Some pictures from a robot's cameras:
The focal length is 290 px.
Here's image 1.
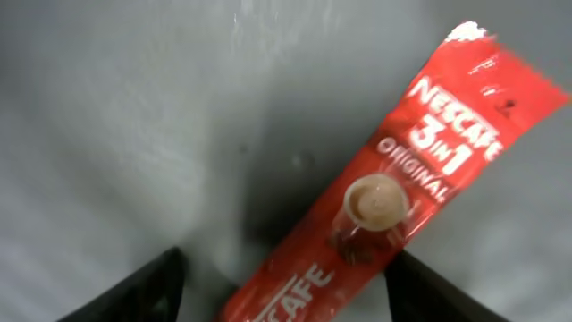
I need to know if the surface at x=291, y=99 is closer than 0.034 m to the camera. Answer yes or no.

No.

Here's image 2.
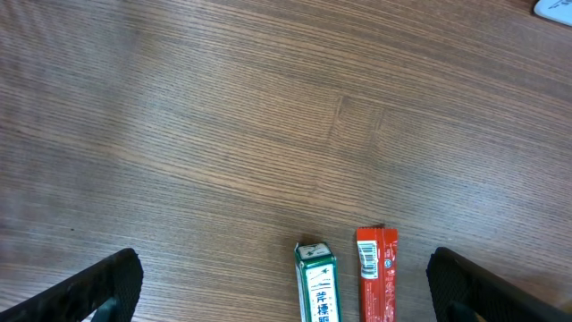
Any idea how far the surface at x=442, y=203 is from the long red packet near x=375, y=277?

0.089 m.

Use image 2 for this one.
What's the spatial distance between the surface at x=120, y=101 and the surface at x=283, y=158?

0.133 m.

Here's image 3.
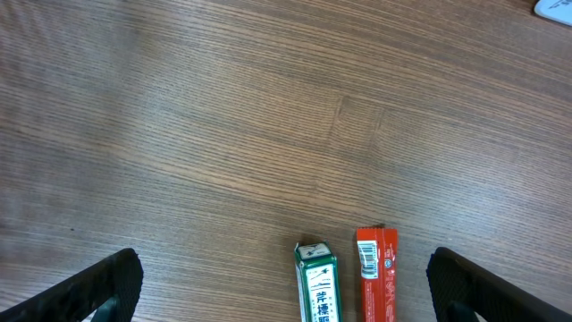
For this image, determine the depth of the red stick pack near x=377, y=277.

0.247 m.

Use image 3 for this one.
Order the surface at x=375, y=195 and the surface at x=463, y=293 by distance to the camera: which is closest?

The surface at x=463, y=293.

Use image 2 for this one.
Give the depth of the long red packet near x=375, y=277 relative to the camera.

0.247 m.

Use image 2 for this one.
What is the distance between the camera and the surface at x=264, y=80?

0.229 m.

